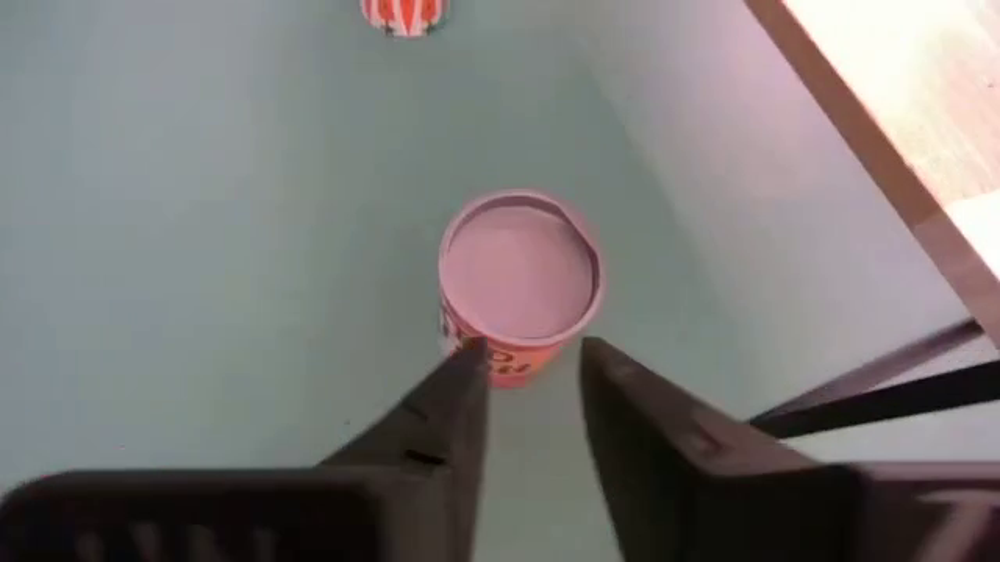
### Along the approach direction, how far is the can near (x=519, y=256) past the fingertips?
Projected onto the approach axis, the distance from the fingertips to the can near (x=519, y=256) comes to 9.3 cm.

